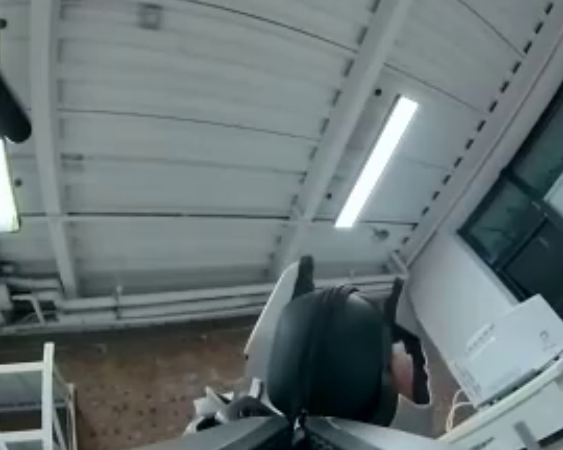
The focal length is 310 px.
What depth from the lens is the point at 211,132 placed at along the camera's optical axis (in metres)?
2.164

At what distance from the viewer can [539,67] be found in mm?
2325

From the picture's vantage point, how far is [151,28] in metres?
1.610

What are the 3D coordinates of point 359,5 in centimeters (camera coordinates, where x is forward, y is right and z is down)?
(186.0, 49.4, -146.4)

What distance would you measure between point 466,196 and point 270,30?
104.24 inches

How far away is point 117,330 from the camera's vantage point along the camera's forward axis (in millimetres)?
2547

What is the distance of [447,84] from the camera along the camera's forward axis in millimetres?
2441

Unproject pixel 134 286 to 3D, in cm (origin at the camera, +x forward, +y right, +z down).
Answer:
(280.1, -138.8, 55.7)

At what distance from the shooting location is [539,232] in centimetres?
266.4

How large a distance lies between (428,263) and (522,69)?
7.869ft

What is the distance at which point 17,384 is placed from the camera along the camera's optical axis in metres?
1.583

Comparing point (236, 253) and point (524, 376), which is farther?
point (236, 253)

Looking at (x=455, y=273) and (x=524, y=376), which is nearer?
(x=524, y=376)

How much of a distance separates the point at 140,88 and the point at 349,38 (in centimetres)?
139.1

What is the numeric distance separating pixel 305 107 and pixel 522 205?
250.4cm

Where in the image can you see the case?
[336,353]

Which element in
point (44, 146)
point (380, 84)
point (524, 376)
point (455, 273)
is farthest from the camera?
point (455, 273)

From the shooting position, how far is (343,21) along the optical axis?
1.913m
